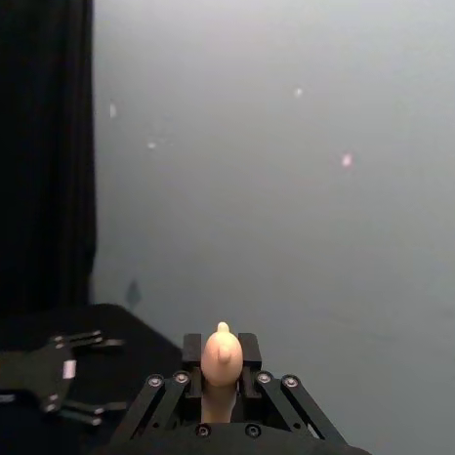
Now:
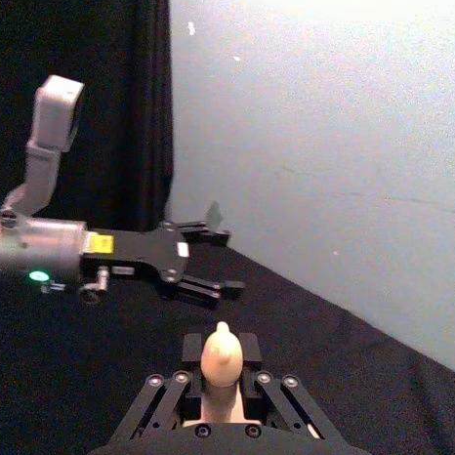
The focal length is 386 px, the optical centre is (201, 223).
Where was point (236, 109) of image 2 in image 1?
[152, 193]
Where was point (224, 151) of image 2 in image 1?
[142, 231]
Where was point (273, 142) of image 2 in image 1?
[184, 228]
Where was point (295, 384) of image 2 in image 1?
on the gripper
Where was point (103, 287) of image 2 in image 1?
out of view
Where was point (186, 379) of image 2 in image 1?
on the gripper
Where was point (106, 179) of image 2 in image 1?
[27, 251]
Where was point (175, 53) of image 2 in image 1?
[98, 131]
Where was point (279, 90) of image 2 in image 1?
[188, 181]
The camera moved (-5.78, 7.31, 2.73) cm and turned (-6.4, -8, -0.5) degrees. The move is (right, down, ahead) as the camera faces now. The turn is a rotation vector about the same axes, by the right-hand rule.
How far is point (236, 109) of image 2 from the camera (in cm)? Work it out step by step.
Same point in image 1: (152, 193)
Lens distortion: small
Corrected for the turn = (152, 193) rotated by (6.4, 8, 0.5) degrees = (206, 149)
Disparity in y = 149 - 109 = 40 px
Pixels from centre = 149 - 223 = -74 px
Depth = (focal length · move down - pixels from centre · move ahead) / disparity = (386 · 7.31 - (-74) · 2.73) / 40 = (2821.66 - (-202.02)) / 40 = 3023.68 / 40 = 75.6 cm
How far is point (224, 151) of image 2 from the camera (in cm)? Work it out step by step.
Same point in image 1: (142, 231)
Lens distortion: small
Corrected for the turn = (142, 231) rotated by (6.4, 8, 0.5) degrees = (196, 188)
Disparity in y = 188 - 151 = 37 px
Pixels from centre = 188 - 223 = -35 px
Depth = (focal length · move down - pixels from centre · move ahead) / disparity = (386 · 7.31 - (-35) · 2.73) / 37 = (2821.66 - (-95.55)) / 37 = 2917.21 / 37 = 78.8 cm
